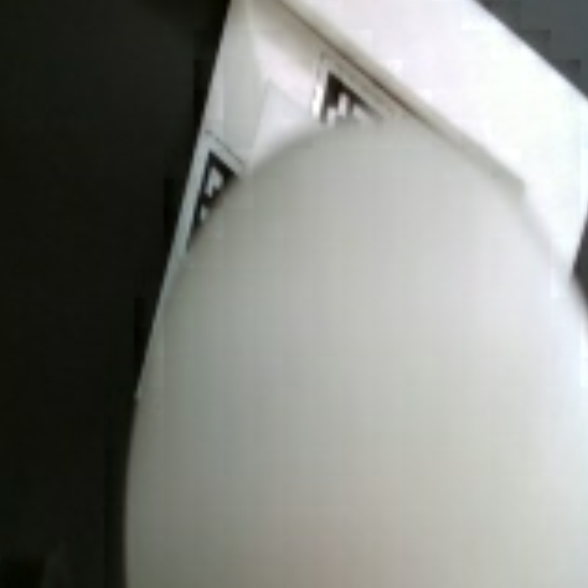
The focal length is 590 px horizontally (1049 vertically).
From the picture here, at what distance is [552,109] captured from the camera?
6.80 inches

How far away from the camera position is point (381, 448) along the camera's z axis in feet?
0.245

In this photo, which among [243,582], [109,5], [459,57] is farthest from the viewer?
[109,5]

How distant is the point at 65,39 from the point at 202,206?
0.179 feet

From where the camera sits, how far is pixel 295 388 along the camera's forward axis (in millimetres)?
75

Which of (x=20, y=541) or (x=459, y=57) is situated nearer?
(x=459, y=57)

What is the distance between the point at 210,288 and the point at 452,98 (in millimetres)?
114

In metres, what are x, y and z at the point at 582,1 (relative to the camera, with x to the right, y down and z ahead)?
(0.098, -0.056, 0.200)

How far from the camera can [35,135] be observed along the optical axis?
19.2cm

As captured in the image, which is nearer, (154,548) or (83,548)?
(154,548)

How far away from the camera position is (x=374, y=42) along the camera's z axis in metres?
0.166

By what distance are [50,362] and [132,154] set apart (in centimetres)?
4.9

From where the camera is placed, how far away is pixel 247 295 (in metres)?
0.076

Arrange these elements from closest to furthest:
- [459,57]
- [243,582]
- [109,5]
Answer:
[243,582] → [459,57] → [109,5]

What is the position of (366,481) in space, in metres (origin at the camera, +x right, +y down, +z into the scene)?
(0.009, 0.013, 0.075)

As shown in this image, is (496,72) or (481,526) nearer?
(481,526)

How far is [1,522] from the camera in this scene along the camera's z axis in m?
0.204

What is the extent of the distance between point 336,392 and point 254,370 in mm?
11

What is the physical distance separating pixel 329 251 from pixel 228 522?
0.077 feet

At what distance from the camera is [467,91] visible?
170mm

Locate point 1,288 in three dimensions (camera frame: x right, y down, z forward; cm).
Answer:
(-9.8, -0.1, 19.6)

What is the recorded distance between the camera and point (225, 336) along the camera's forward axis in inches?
2.97
